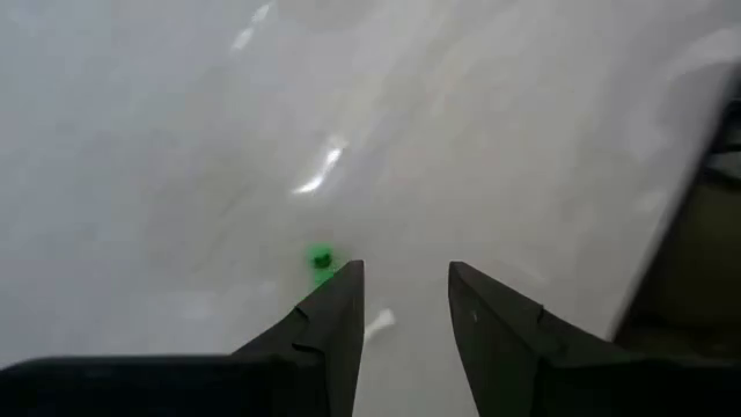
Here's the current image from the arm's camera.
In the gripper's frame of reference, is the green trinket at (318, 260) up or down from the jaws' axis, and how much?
Down 30 mm.
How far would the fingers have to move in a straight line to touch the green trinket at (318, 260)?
83 mm.
